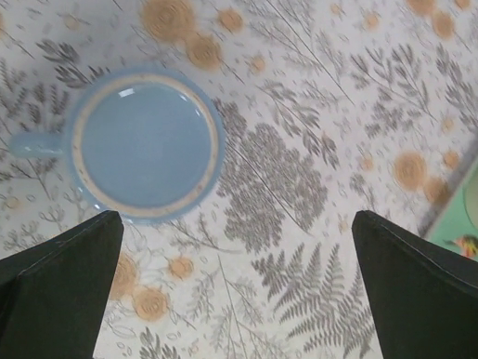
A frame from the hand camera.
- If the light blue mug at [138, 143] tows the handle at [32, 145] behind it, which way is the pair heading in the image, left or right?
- right
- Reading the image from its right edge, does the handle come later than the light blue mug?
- yes
